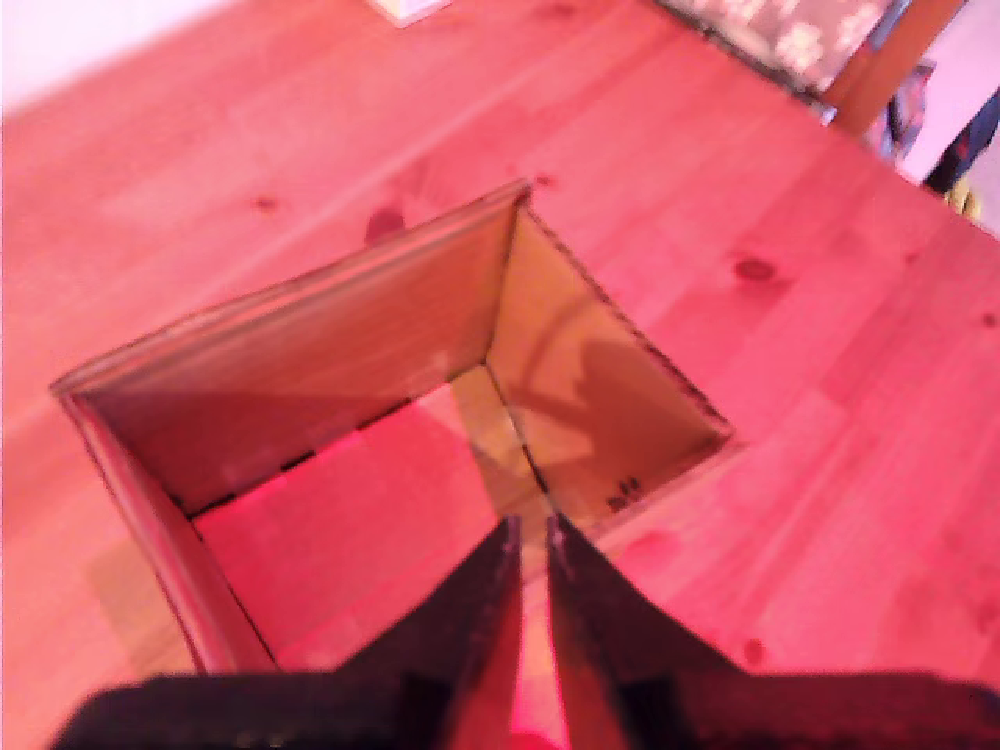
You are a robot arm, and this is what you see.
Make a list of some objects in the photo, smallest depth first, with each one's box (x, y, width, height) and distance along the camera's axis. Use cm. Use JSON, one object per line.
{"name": "open cardboard box", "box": [53, 183, 677, 487], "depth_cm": 32.2}
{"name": "white object", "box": [2, 0, 231, 114], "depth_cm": 41.6}

